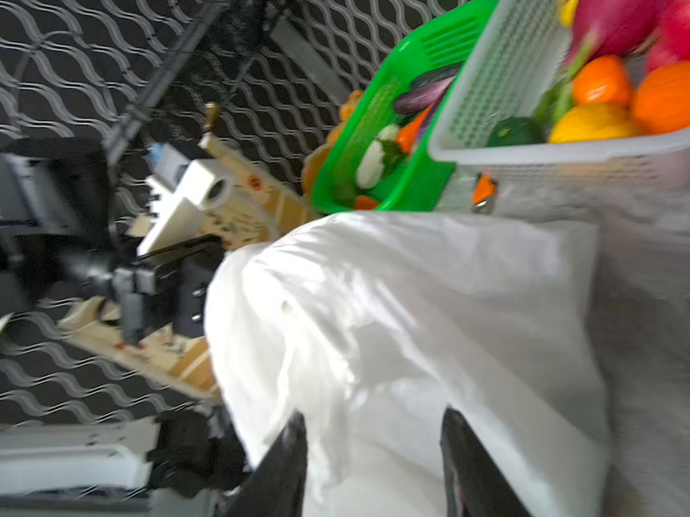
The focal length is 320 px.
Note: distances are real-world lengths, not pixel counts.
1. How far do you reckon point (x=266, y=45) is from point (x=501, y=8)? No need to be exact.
0.58 m.
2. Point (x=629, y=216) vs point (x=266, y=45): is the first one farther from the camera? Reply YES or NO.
NO.
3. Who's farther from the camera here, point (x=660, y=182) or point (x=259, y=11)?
Point (x=259, y=11).
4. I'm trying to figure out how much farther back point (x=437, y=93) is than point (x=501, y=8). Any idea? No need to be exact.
0.17 m.
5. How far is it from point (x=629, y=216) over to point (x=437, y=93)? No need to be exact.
0.38 m.
